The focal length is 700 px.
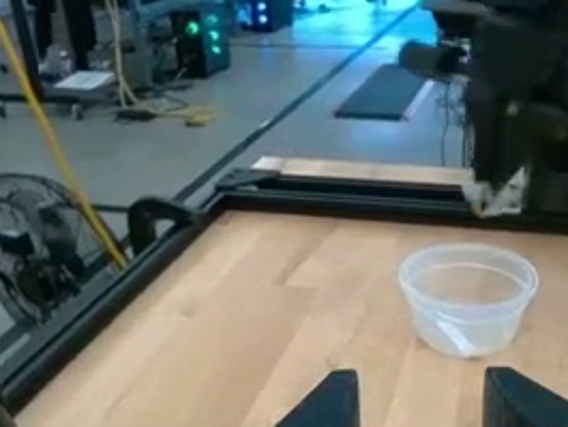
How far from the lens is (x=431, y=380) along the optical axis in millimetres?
494

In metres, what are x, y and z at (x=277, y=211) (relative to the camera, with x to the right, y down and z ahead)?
(-0.005, -0.001, 0.808)

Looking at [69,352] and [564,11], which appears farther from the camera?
[69,352]

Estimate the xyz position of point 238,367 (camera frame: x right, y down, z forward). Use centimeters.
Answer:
(-3.4, 11.9, 53.1)

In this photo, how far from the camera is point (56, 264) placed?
188.2cm

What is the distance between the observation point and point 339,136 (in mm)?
3866

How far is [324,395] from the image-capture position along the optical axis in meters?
0.093

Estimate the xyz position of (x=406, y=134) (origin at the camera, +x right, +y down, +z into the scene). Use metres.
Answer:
(0.678, -0.433, 3.820)

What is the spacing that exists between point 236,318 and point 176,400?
0.114 m

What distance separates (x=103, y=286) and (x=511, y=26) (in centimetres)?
40.9

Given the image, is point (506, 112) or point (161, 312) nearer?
point (506, 112)

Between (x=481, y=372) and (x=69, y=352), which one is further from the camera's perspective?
(x=69, y=352)

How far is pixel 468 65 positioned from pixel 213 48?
5.068m

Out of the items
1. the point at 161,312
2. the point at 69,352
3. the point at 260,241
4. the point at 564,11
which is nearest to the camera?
the point at 564,11

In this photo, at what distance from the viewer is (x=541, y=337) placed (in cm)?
53.1

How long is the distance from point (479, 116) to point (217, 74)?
5.080m

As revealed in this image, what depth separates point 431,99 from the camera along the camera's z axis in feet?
14.526

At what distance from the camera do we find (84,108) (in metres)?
4.787

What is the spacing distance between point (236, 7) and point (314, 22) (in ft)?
2.512

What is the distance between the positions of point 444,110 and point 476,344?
12.456 feet

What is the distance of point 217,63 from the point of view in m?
5.423

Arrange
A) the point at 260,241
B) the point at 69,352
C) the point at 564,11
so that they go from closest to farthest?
the point at 564,11
the point at 69,352
the point at 260,241

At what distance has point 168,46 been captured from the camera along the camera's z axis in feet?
17.481
